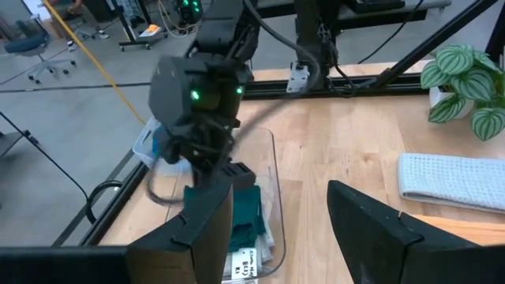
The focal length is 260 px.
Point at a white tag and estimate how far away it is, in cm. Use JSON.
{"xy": [245, 265], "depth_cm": 34.8}
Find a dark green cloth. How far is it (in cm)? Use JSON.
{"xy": [248, 225], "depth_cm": 36.3}
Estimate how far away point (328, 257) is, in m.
0.36
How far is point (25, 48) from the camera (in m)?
3.78
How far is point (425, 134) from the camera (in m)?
0.51
